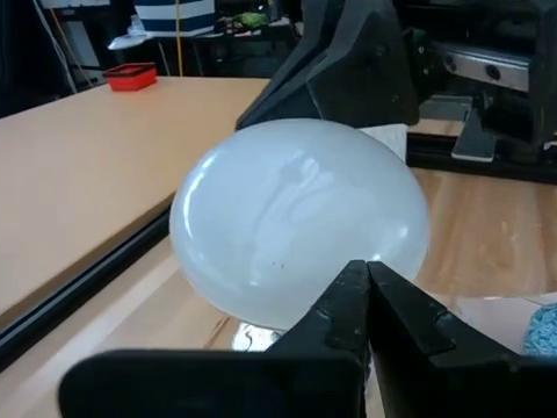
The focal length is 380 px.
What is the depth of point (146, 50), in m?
2.27
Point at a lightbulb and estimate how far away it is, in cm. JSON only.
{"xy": [299, 201], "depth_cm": 13.6}
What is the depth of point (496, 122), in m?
0.16
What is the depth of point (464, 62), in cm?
14.5
